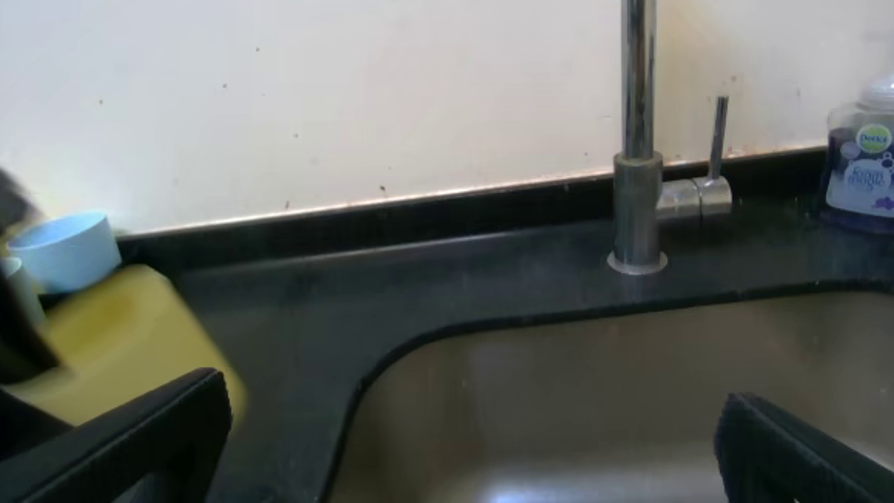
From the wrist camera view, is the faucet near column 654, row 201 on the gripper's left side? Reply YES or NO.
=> NO
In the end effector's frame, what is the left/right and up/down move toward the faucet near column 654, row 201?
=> Go 14 centimeters right and 9 centimeters down.
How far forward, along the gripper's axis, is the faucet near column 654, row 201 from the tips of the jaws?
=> Around 29 centimeters forward.
